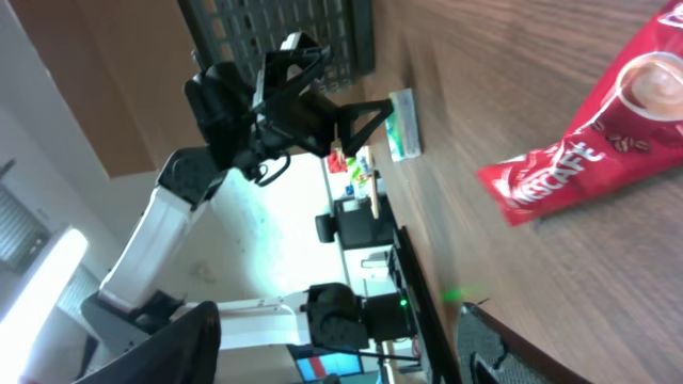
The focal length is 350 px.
<question>whats the distance to the packet at (620, 145) from the gripper fingers
(A) 5.0 cm
(B) 9.5 cm</question>
<answer>(B)</answer>
